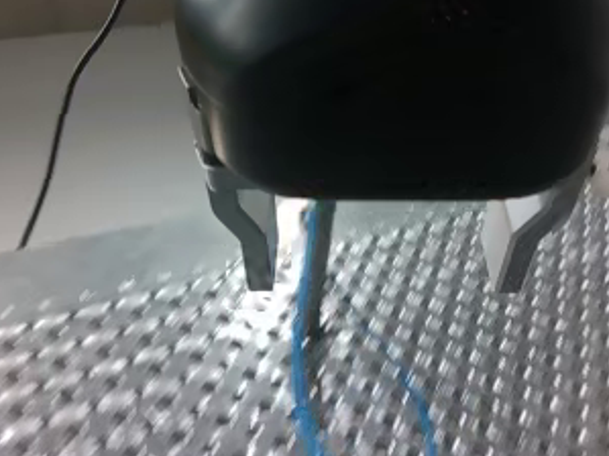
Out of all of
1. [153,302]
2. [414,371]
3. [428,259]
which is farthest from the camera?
[428,259]

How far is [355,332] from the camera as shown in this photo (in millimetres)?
331

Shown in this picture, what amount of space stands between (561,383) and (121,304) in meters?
0.234

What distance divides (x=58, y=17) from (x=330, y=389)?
2.235 m

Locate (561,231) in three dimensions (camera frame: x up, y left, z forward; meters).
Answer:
(-0.002, -0.176, 0.416)

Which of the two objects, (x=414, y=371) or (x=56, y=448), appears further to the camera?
(x=414, y=371)

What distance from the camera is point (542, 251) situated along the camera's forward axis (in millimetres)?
396

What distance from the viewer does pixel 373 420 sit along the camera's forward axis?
287 millimetres

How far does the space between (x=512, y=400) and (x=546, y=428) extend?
0.81 inches

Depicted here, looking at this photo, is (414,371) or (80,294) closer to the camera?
(414,371)

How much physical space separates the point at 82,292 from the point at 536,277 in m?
0.265

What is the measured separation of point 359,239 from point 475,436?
150 millimetres

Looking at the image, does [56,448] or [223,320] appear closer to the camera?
[56,448]

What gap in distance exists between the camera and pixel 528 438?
0.284m

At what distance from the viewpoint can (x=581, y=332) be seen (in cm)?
34.1

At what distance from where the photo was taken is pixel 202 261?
36.7 centimetres

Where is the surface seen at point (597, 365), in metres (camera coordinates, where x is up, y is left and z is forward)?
(-0.074, -0.157, 0.322)

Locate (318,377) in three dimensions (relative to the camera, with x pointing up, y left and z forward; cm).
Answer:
(-7.4, -0.7, 30.5)

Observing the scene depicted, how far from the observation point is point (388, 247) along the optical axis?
1.280ft

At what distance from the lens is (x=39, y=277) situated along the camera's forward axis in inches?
13.67

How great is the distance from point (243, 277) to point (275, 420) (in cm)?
9.8

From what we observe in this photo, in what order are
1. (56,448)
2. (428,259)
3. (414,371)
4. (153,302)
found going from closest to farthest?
1. (56,448)
2. (414,371)
3. (153,302)
4. (428,259)

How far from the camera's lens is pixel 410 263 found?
37.8 cm
